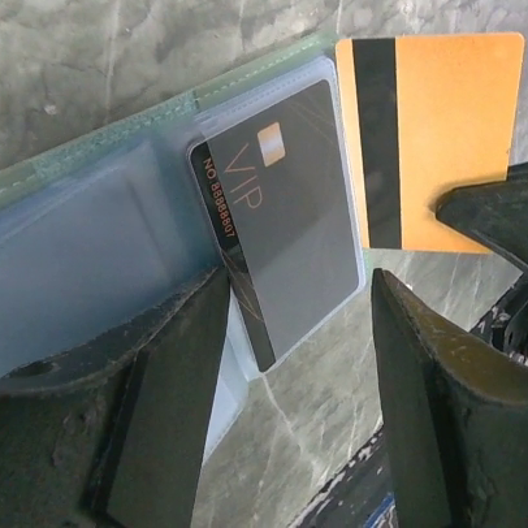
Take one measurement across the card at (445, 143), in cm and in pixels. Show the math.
Actual size ≈ 5.2 cm
Opposite edges: (347, 147), (511, 141)
Size in pixels = sqrt((511 - 347)^2 + (147 - 141)^2) = 164 px
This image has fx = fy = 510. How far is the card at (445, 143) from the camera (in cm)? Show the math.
Depth = focal length * actual size / size in pixels = 510 * 5.2 / 164 = 16.2 cm
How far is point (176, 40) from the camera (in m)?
0.130
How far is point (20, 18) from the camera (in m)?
0.104
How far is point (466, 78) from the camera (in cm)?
14.8
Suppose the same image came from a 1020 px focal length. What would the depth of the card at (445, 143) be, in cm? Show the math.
Depth = focal length * actual size / size in pixels = 1020 * 5.2 / 164 = 32.3 cm
